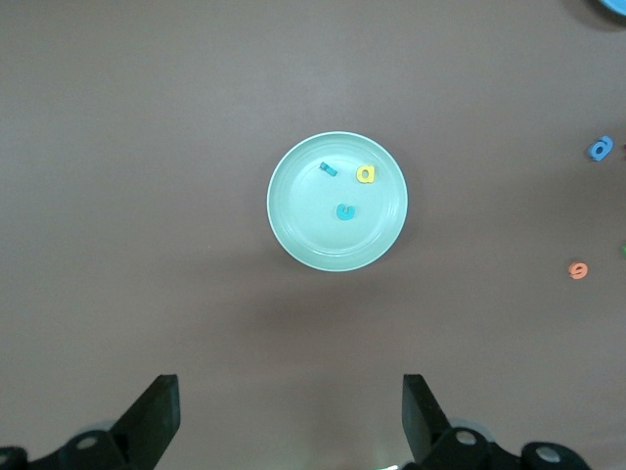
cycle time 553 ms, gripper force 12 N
- How far is point 427,43 from where the picture was taken, in millimeters? Answer in JSON.
- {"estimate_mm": 516}
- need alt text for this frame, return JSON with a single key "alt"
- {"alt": "Top-down view of a round turquoise plate holding small letter-shaped pieces on a grey surface, with black gripper fingers at the bottom edge"}
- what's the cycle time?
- The cycle time is 553 ms.
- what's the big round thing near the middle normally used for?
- serving or holding food
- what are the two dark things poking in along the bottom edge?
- They look like the black fingers of the gripper.
